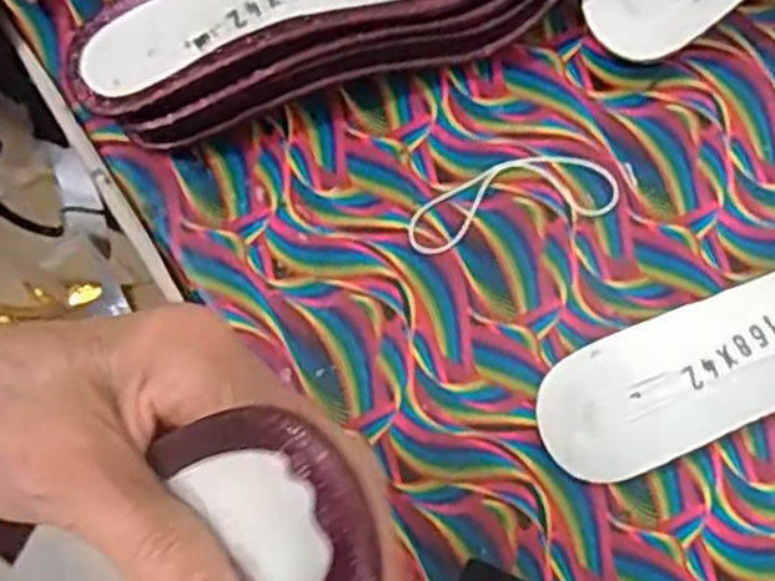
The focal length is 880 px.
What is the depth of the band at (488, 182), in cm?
37.4
